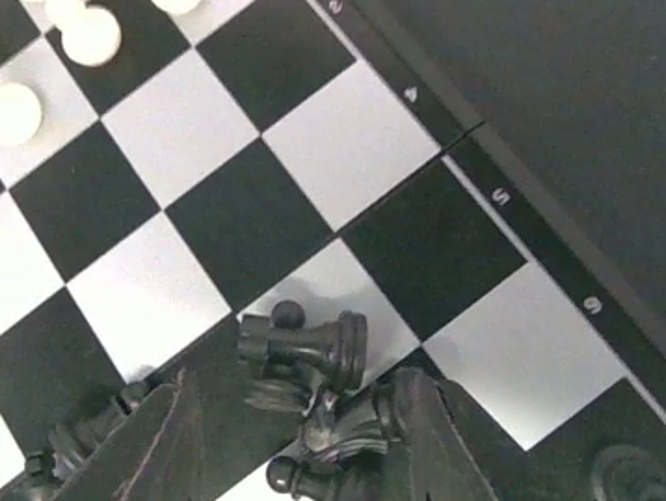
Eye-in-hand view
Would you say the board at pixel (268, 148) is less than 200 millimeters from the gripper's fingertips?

yes

